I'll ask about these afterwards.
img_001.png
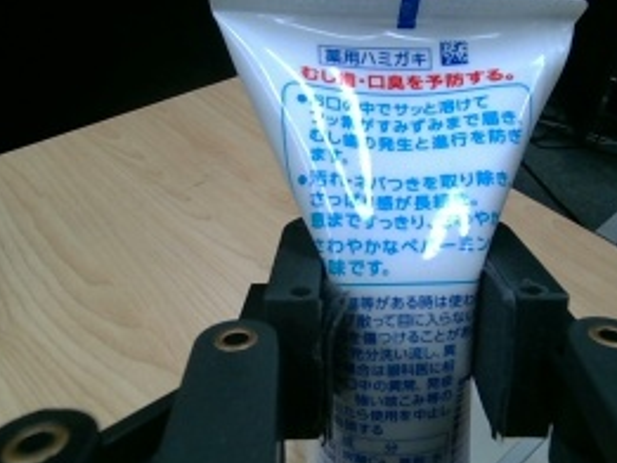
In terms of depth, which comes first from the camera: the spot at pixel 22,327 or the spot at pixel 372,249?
the spot at pixel 372,249

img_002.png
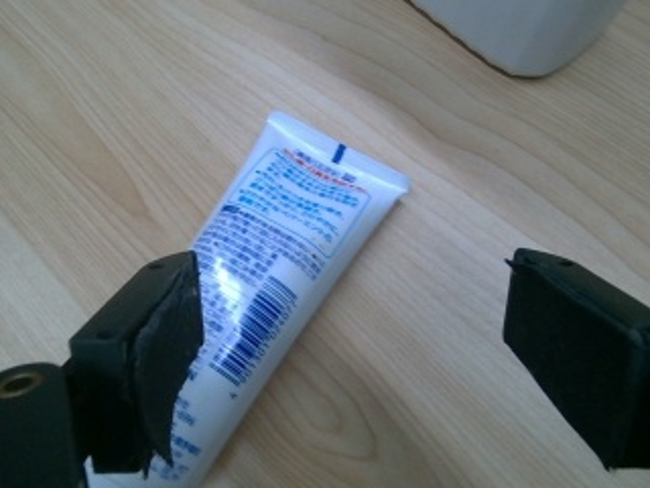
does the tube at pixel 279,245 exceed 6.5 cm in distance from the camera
yes

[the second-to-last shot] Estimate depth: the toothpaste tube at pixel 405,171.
7.8 cm

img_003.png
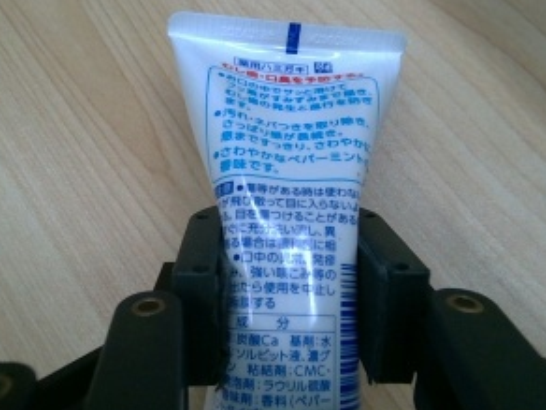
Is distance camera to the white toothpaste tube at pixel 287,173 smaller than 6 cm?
no

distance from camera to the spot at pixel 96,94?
12.5 cm

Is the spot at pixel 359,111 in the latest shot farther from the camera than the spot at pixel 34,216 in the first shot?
no

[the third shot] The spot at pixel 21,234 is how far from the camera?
11.6 cm

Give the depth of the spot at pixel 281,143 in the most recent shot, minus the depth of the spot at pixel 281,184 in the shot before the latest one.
-7.3 cm

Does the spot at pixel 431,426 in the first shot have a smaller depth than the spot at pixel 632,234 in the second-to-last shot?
yes

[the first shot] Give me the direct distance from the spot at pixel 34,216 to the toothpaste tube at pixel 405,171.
44.5 cm

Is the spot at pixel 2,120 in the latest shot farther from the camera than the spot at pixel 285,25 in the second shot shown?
no

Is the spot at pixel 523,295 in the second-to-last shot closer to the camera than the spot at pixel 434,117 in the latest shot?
yes

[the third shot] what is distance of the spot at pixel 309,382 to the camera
7.4 cm

